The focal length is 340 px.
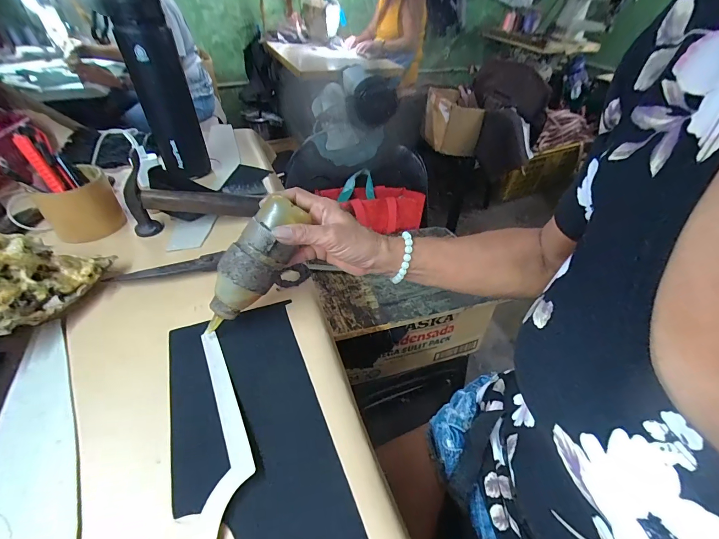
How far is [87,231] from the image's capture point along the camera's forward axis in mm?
449

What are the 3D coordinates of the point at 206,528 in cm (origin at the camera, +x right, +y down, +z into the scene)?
(-10.1, 17.1, 22.2)

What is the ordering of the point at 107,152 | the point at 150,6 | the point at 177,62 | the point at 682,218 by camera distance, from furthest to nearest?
1. the point at 107,152
2. the point at 177,62
3. the point at 150,6
4. the point at 682,218

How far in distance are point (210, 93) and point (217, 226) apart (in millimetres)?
1484

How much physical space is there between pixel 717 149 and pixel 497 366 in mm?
1266

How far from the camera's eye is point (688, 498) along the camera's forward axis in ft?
0.422

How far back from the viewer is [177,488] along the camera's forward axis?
24.3cm

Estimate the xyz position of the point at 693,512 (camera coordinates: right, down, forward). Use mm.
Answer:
(126, 91, 127)

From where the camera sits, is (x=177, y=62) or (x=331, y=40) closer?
(x=177, y=62)

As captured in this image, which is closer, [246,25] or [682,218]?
[682,218]

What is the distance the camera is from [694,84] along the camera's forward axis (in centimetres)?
14.7

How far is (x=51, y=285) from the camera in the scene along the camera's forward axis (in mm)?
339

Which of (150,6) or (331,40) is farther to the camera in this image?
(331,40)

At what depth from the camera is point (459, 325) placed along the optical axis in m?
0.674

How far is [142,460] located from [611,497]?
0.298 m

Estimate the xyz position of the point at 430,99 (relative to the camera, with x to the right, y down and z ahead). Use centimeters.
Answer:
(36.7, -88.1, 174.3)

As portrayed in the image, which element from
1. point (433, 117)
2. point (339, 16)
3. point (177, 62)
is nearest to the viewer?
point (177, 62)

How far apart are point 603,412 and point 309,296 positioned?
0.922 ft

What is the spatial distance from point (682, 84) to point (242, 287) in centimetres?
31.3

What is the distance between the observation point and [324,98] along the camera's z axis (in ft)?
2.327

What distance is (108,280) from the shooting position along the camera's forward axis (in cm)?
38.2

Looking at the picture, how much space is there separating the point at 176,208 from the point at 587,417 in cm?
47.6

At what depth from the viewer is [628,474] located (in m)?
0.145
